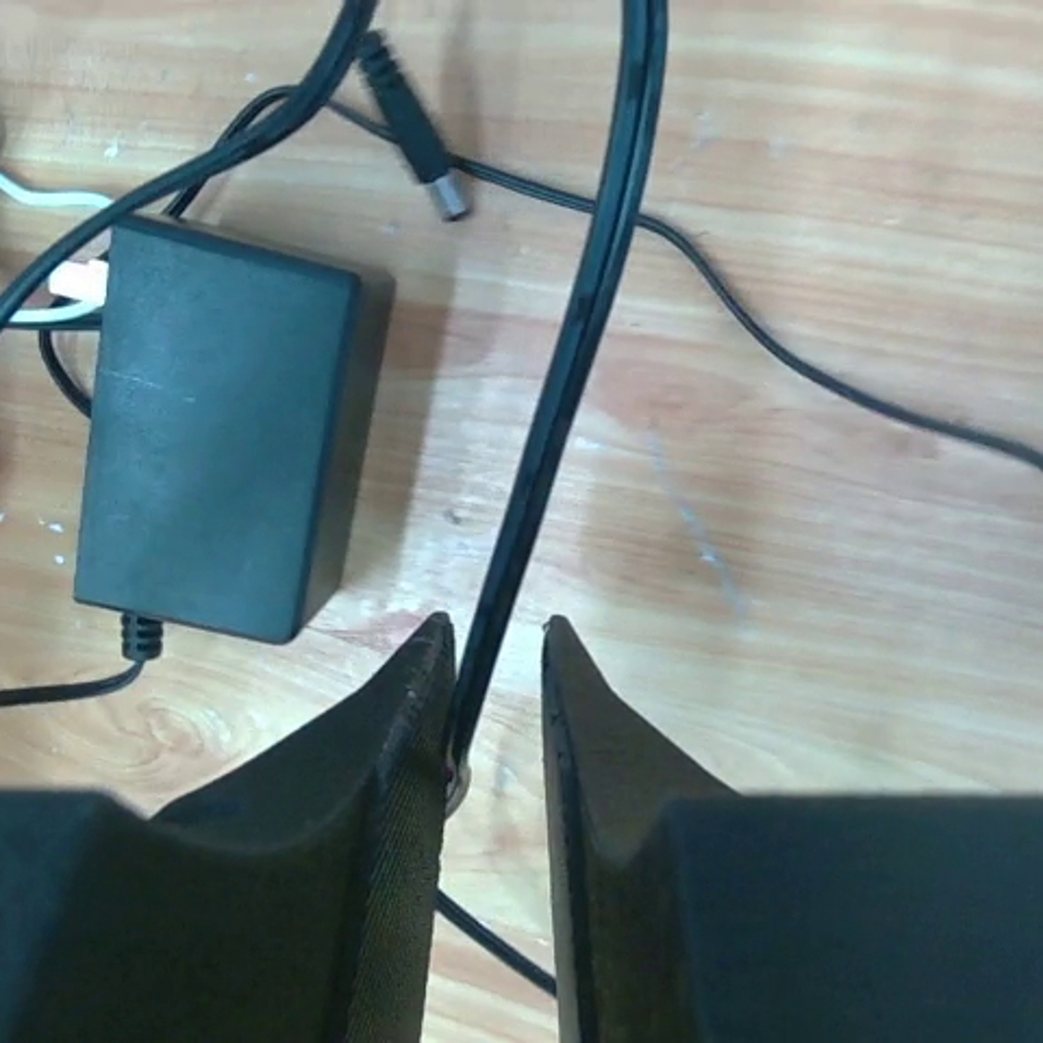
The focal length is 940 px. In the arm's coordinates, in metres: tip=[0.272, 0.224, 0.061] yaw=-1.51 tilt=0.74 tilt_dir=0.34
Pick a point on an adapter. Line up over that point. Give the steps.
Adapter: pixel (218, 435)
Where the gripper would land: (558, 578)
Gap right in the picture ≈ -0.053 m
Gap up in the picture ≈ 0.030 m
Picture right, in the arm's axes = (cos(yaw), sin(yaw)) = (cos(-1.51), sin(-1.51)) = (0.061, -0.998)
Picture up, in the arm's axes = (-sin(yaw), cos(yaw)) = (0.998, 0.061)
Move = gap right * picture right + gap up * picture up = -0.053 * (0.061, -0.998) + 0.030 * (0.998, 0.061) = (0.027, 0.055) m
Target = tip + move = (0.272, 0.224) + (0.027, 0.055) = (0.299, 0.279) m
Length of the move = sqrt(0.027^2 + 0.055^2) = 0.061 m
Lined up before moving (within 0.02 m)? 0.061 >= 0.02, so no
